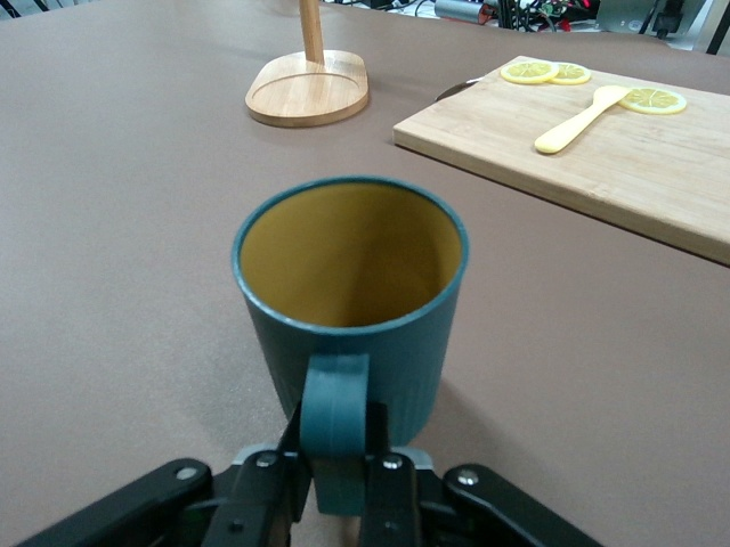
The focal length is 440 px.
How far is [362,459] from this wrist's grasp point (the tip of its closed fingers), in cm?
4.4

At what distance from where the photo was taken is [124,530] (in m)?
0.091

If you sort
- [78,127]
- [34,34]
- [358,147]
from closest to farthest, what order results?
[358,147]
[78,127]
[34,34]

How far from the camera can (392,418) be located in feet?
0.530

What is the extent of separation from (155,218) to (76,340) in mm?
122

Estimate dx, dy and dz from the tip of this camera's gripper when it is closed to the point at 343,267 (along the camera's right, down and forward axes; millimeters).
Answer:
(-1, -67, 40)

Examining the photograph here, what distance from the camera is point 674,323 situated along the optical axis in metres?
0.243

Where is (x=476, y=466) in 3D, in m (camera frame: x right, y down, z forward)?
(0.028, 0.049, 0.114)

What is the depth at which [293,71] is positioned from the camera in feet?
1.785

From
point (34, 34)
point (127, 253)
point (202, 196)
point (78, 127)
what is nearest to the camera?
point (127, 253)

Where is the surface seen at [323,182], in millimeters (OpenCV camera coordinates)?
(-18, -38, 175)

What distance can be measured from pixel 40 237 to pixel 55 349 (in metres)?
0.130

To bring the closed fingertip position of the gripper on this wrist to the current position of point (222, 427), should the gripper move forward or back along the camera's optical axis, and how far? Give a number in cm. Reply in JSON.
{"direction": "forward", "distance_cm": 4.8}

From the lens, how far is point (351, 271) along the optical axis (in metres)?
0.207

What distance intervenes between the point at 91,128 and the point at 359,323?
0.435 m

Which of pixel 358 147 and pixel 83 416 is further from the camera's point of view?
pixel 358 147

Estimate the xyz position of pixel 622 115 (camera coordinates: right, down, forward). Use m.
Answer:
(0.227, -0.146, 0.393)

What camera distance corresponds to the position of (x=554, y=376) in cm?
22.3

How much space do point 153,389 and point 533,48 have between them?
60.5cm

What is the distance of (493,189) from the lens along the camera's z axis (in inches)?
13.70

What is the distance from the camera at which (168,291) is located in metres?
0.285

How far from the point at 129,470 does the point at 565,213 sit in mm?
310

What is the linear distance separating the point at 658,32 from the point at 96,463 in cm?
76.6

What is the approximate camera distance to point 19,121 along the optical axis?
0.508 m

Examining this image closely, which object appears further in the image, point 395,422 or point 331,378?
point 395,422

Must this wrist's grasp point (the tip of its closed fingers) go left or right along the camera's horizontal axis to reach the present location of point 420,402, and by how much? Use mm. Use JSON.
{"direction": "right", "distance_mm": 30}
